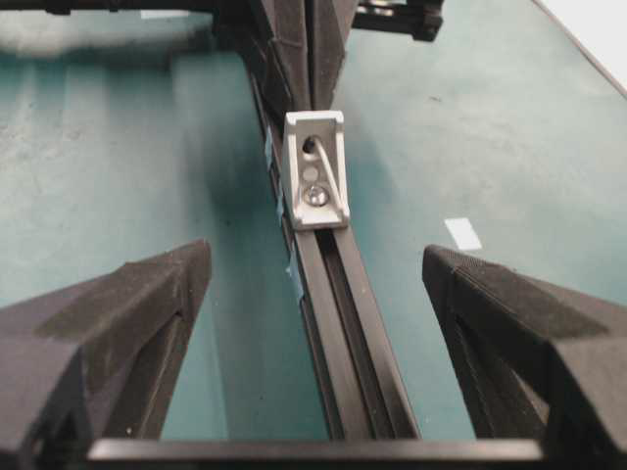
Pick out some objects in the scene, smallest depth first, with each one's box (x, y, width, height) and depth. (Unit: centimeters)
black aluminum rail: [251, 77, 169, 363], 16.7 cm
silver metal bracket: [281, 111, 69, 119], 21.7 cm
white paper piece: [445, 217, 37, 34], 26.5 cm

